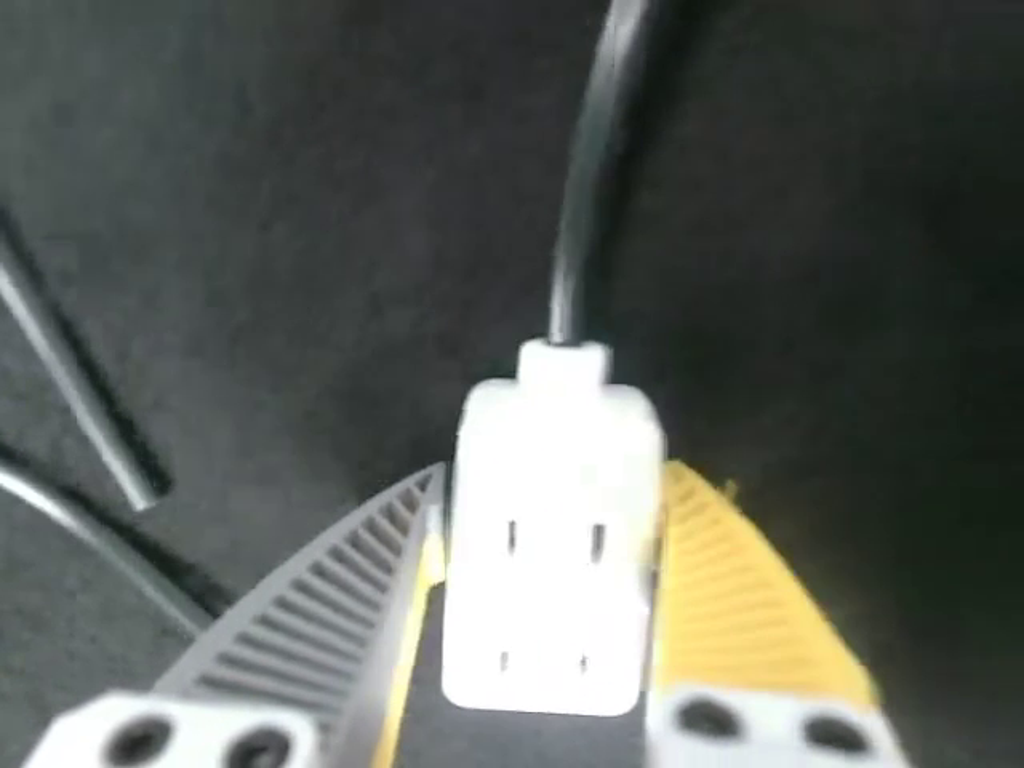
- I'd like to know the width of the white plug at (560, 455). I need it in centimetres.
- roughly 3.0 centimetres
